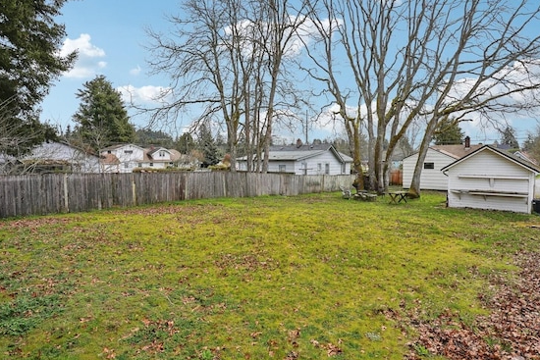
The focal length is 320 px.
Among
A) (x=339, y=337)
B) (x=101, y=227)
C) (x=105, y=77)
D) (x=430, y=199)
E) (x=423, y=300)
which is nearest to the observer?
(x=339, y=337)

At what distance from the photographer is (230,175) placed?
1699 cm

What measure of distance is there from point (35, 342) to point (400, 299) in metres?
4.60

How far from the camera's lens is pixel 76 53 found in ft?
43.3

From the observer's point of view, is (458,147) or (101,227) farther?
(458,147)

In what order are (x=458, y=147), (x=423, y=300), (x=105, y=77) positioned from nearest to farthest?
(x=423, y=300) → (x=458, y=147) → (x=105, y=77)

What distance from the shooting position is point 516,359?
3369mm

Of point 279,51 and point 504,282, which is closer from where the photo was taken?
point 504,282

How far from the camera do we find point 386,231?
8.85m

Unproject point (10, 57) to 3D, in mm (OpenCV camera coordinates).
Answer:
(-8691, -4133, 11071)

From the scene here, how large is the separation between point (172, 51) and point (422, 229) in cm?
1522

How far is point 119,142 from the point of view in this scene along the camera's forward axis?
40.7 metres

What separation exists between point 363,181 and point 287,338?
16350 millimetres

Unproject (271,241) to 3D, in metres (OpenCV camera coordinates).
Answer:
(0.05, 1.46, 7.68)

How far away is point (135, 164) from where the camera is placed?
44138mm

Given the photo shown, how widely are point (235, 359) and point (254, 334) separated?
50 centimetres

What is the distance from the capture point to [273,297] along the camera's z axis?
4853mm

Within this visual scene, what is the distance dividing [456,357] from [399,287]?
1767 mm

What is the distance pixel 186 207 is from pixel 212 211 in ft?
5.54

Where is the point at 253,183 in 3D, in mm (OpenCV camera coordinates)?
(-878, 199, 17983)

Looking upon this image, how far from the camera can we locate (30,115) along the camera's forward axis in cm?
1299

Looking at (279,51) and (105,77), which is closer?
(279,51)

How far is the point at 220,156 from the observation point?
45.4 m
